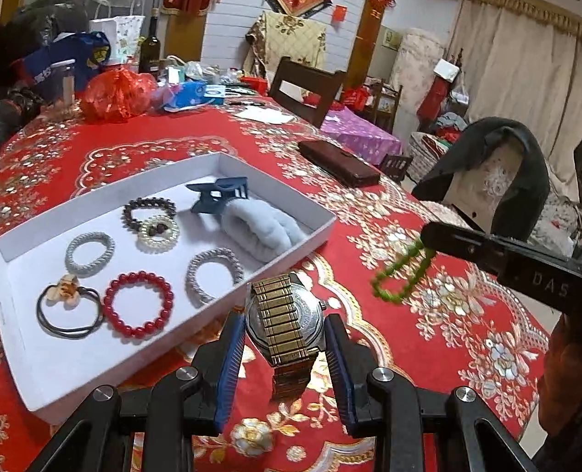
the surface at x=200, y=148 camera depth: 19.0 in
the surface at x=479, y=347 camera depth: 9.7 in
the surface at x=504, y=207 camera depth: 38.6 in
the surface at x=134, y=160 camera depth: 16.2 in
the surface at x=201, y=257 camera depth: 10.2 in
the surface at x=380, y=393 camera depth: 2.8 in
